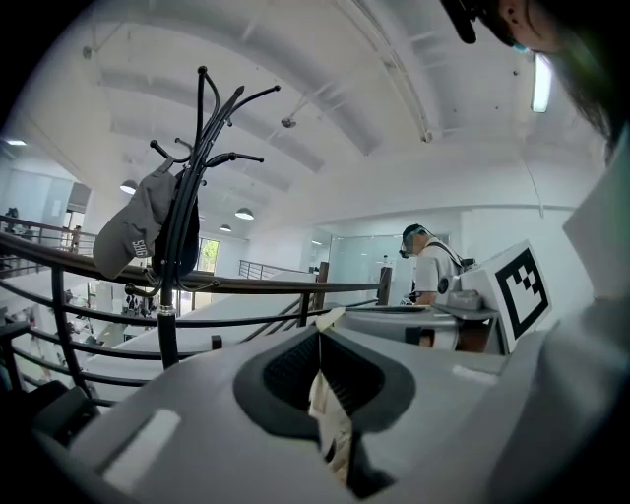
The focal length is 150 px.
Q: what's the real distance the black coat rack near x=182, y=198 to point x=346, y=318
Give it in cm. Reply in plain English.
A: About 44 cm apart.
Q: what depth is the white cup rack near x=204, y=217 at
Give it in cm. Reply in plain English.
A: This image doesn't seem to have a white cup rack in it.
